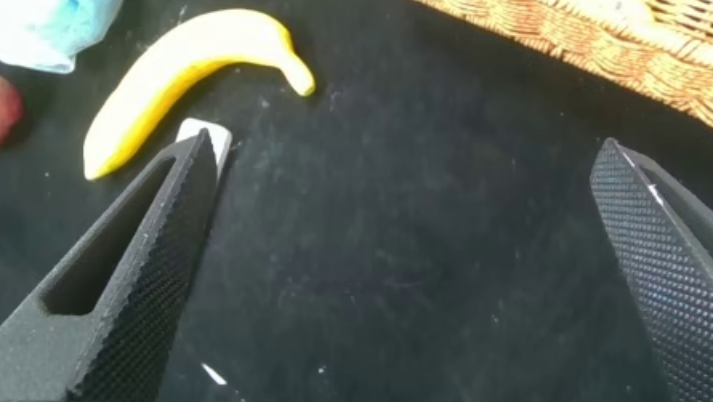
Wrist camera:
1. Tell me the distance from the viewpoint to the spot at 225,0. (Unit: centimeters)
38.5 cm
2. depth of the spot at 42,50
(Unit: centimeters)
37.7 cm
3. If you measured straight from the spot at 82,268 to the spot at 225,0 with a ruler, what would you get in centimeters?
34.3 cm
